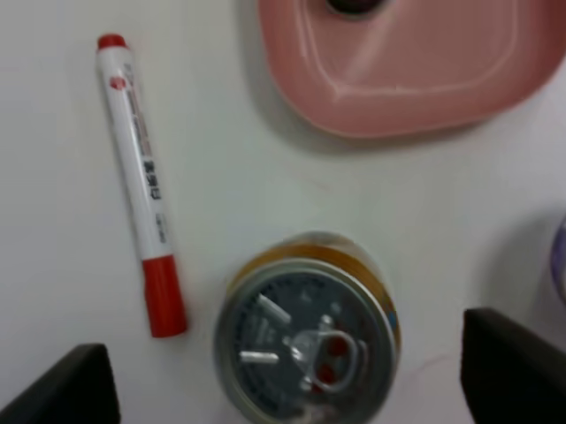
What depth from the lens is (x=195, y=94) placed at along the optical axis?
0.935 feet

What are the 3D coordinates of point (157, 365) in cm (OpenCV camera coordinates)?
(-6.7, 8.4, 29.1)

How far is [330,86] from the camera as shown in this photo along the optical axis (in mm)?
267

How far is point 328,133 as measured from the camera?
0.885 feet

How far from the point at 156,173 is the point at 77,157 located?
0.159ft

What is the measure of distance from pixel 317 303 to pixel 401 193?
0.323ft

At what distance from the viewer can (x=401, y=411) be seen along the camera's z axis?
265mm

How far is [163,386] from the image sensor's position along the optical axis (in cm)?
29.0

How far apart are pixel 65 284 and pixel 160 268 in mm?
65

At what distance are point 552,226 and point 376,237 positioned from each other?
0.261ft

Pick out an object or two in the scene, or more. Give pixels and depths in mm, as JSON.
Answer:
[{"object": "can", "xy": [306, 340], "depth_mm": 187}]

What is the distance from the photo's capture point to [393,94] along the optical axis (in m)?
0.262

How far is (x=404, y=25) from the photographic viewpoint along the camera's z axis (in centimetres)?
26.2

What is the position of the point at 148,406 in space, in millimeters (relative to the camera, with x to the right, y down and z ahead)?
(-72, 107, 292)

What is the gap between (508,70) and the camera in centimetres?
25.2
